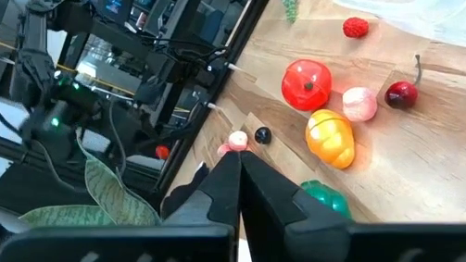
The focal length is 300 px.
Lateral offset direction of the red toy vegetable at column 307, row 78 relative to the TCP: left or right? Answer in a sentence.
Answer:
The side of the gripper that the red toy vegetable at column 307, row 78 is on is the right.
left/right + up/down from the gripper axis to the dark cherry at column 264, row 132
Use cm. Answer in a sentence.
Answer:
The in-plane displacement from the gripper axis to the dark cherry at column 264, row 132 amounts to 6.2 cm to the right and 12.4 cm down.
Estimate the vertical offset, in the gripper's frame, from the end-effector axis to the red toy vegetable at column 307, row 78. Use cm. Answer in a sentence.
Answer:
The up/down offset of the red toy vegetable at column 307, row 78 from the tool axis, in the gripper's own frame, is 2.9 cm down.
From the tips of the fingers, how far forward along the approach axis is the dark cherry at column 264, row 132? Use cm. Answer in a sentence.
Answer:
The fingertips would come level with the dark cherry at column 264, row 132 after a forward move of 29.7 cm.
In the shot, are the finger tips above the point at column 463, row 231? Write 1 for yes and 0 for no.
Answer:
1.
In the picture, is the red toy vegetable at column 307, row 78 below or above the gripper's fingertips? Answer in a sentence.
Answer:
In the picture, the red toy vegetable at column 307, row 78 is above the gripper's fingertips.
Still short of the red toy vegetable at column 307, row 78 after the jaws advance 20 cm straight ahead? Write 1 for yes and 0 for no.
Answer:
1
